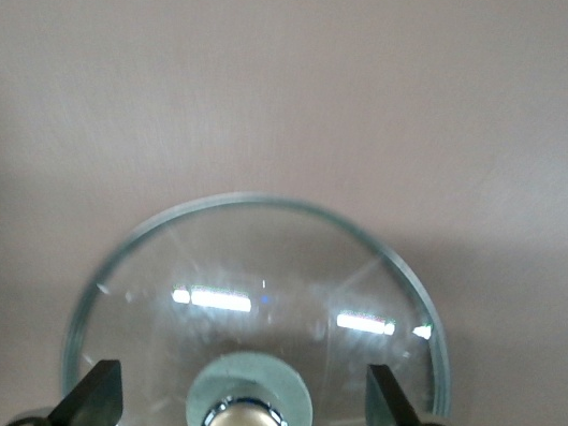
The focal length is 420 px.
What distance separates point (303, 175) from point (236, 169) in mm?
41

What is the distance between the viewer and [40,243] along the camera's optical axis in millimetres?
257

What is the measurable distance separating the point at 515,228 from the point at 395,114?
0.331 feet

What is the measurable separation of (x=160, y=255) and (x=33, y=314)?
0.093m

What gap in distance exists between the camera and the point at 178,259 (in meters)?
0.257

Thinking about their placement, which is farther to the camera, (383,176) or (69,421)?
(383,176)

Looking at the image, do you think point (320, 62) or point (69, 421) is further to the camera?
point (320, 62)

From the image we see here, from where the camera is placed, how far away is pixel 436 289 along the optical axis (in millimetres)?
258

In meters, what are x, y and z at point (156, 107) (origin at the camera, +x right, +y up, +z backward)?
(-0.078, 0.064, -0.254)

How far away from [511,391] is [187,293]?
0.213 meters

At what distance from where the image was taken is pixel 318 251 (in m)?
0.256

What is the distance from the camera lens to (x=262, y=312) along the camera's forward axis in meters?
0.258

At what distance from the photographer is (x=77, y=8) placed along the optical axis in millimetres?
252

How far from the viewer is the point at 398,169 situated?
25.5 centimetres

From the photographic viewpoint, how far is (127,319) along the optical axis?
25.8 centimetres

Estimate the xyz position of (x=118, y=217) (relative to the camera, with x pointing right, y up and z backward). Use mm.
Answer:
(-103, -3, -256)

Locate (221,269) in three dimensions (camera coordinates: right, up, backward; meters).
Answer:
(-0.039, -0.035, -0.257)

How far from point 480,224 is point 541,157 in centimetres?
5.4

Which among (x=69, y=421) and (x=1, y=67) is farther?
(x=1, y=67)

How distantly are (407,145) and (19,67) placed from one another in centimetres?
24.2

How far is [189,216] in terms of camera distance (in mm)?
256
